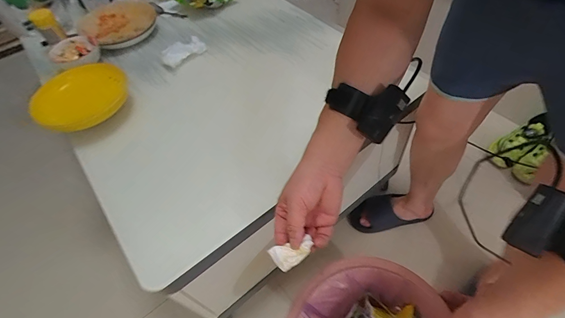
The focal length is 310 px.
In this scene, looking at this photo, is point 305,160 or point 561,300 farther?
point 305,160

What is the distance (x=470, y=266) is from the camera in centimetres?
81.3

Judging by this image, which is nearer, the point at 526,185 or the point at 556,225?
the point at 556,225

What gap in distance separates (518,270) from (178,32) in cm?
86.1

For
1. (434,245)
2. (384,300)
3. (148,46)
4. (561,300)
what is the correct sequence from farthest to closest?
1. (434,245)
2. (148,46)
3. (384,300)
4. (561,300)

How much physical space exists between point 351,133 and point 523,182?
0.863 meters

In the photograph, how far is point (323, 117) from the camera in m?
0.423

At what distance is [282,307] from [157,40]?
79.1 centimetres

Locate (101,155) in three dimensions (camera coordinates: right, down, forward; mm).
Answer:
(-369, -7, 647)

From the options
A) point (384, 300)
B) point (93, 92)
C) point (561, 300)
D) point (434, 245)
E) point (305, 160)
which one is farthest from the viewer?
point (434, 245)

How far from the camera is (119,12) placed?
2.733 feet

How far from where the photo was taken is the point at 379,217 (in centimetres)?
94.9

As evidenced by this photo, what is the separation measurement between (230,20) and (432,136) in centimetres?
62.2

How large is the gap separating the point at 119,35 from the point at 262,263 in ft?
2.169

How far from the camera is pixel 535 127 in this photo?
37.54 inches

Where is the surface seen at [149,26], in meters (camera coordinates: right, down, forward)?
(-0.352, -0.353, 0.833)

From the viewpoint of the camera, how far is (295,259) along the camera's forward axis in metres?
0.393

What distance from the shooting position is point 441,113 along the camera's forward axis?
0.546 m

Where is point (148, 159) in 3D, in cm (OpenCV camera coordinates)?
(-30.2, 0.1, 71.3)

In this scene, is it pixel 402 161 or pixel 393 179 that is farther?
pixel 393 179

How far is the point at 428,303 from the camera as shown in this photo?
43.7 centimetres

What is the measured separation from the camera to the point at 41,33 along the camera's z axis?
65.4 cm

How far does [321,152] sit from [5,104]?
3.541 ft
